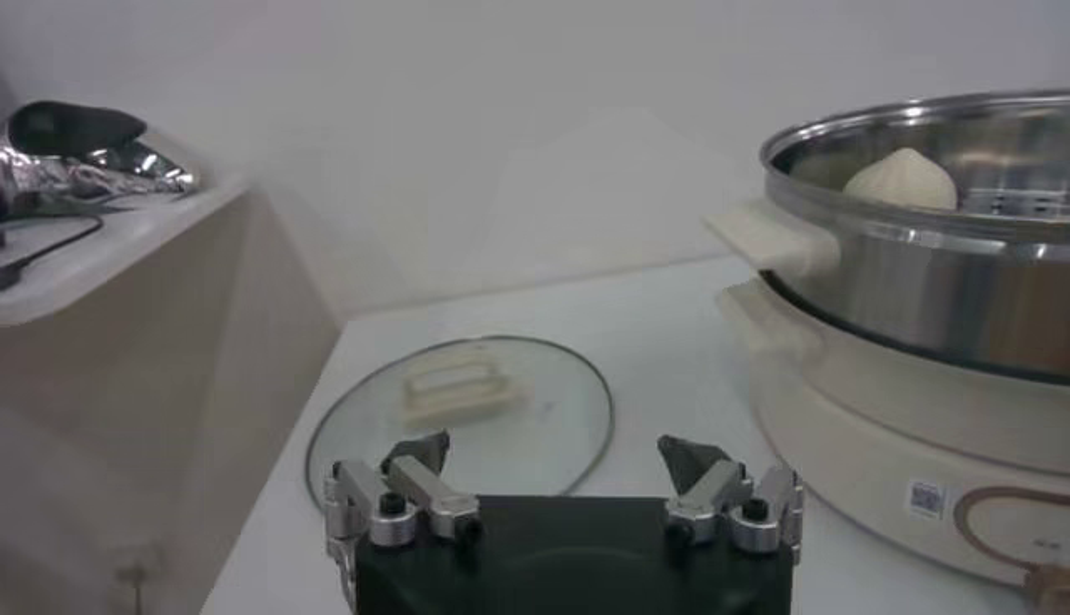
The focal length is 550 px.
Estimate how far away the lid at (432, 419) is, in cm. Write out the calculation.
Physical span ≈ 28.0 cm
Edge pixels: (320, 425), (613, 410)
Span in pixels = √((613 − 320)² + (425 − 410)²) = 293 px
Distance = focal length × physical span / span in pixels = 550 × 28.0 / 293 = 52.6 cm
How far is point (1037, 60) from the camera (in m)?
0.64
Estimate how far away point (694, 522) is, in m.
0.15
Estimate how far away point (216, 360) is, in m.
0.76
